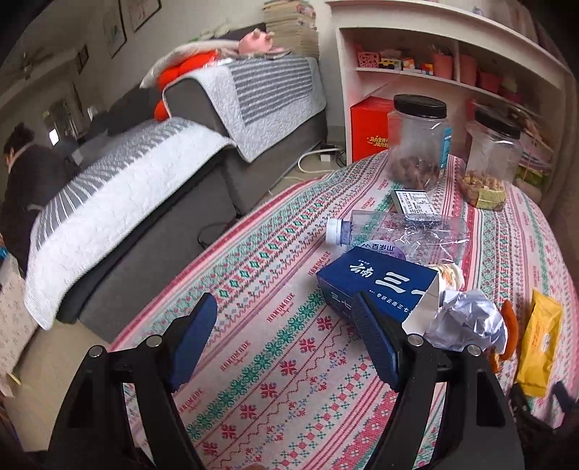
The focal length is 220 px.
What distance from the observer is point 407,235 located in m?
0.217

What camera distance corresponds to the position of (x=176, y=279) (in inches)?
10.93

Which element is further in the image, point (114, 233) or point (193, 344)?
point (114, 233)

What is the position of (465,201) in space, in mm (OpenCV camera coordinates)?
(324, -67, 296)

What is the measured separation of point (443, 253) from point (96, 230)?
1.831ft

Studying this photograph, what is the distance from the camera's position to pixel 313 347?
19.3 cm

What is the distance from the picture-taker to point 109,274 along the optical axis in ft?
1.144

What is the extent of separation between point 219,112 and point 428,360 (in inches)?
24.32

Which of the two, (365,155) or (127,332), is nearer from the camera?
(127,332)

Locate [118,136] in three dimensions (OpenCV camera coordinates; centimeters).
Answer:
(-171.6, -106.3, 163.0)

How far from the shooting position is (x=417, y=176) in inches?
12.77

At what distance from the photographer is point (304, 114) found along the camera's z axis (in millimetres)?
855

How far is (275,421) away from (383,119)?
3.114 feet

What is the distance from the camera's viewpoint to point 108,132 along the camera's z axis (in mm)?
1759

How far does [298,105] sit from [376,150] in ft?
1.245

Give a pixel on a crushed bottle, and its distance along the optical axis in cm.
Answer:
[398,227], 22.5 cm

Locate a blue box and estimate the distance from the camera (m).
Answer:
[376,285], 0.162 m

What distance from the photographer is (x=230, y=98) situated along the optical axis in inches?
20.60

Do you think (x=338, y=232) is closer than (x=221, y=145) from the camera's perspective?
Yes
